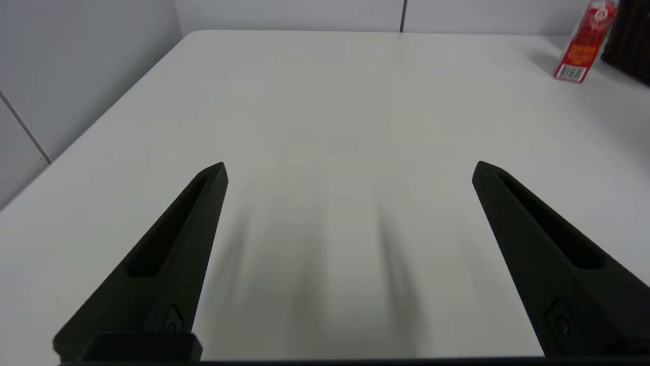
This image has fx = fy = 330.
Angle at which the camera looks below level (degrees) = 41
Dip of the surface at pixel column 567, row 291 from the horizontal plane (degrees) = 89
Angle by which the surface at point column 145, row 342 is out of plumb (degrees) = 84
